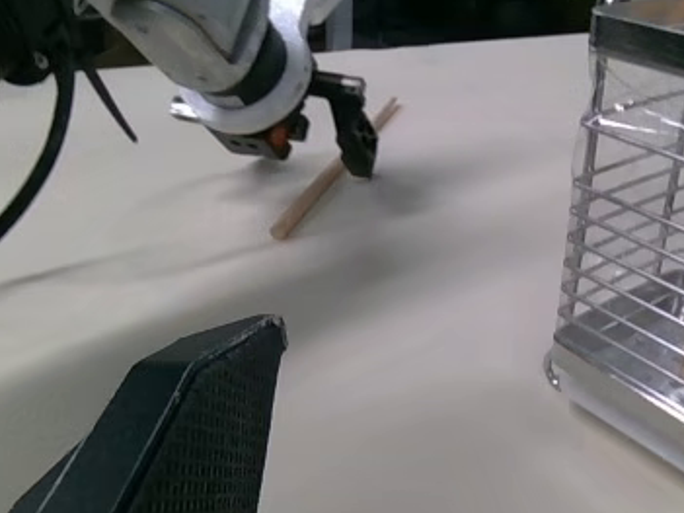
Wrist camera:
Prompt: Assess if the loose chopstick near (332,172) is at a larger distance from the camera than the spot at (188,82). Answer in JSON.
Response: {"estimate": true}

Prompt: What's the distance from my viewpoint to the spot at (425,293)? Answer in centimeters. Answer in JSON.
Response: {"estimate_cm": 36.4}

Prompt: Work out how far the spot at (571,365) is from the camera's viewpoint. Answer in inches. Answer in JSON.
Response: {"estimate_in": 10.8}

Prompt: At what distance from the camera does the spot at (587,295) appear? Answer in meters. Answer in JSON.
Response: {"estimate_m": 0.265}

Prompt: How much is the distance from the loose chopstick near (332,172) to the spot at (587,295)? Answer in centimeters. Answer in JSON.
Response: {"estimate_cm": 25.5}

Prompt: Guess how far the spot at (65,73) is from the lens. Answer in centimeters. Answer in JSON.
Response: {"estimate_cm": 27.7}

